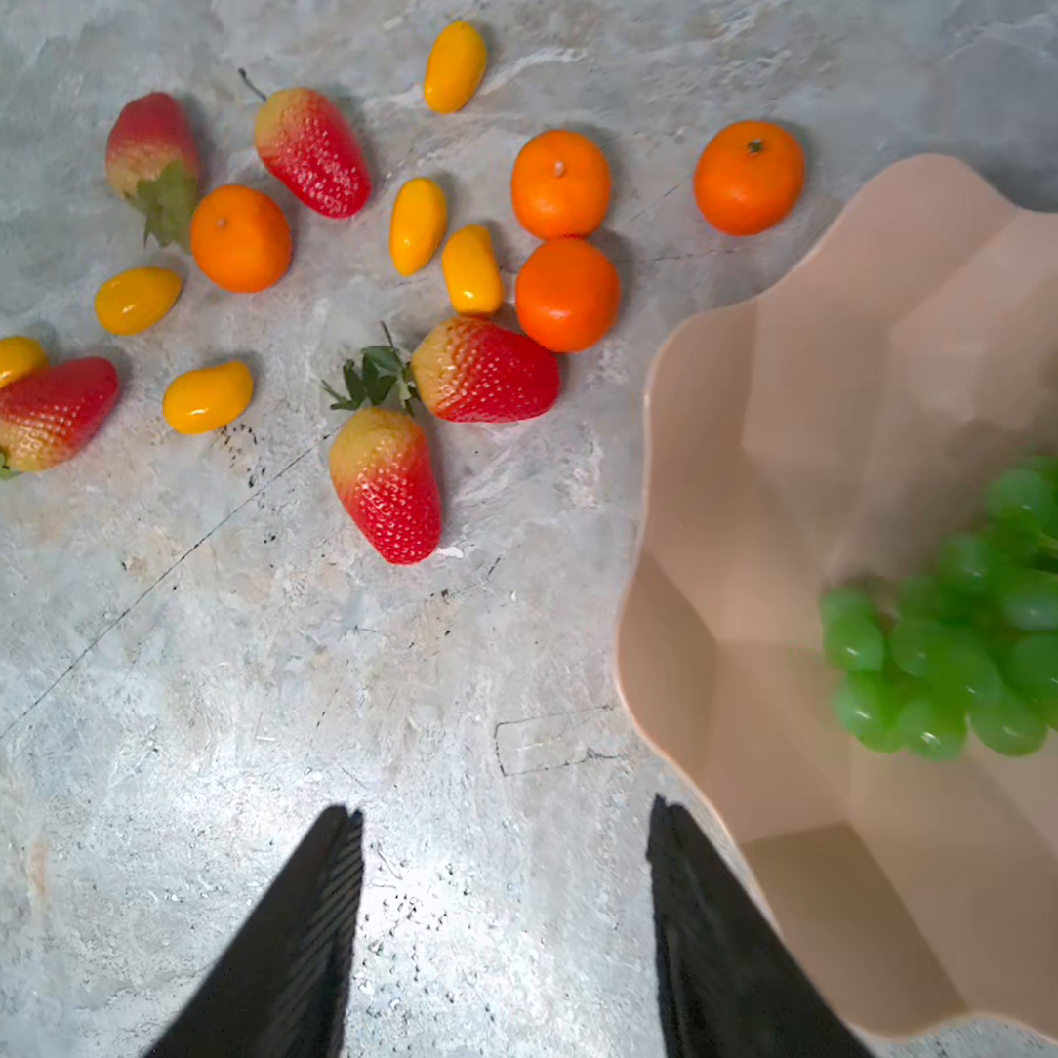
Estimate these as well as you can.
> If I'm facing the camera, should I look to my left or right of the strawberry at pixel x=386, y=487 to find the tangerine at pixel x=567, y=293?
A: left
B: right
A
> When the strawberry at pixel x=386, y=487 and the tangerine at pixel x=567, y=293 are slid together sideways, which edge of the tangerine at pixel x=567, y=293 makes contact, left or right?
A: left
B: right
A
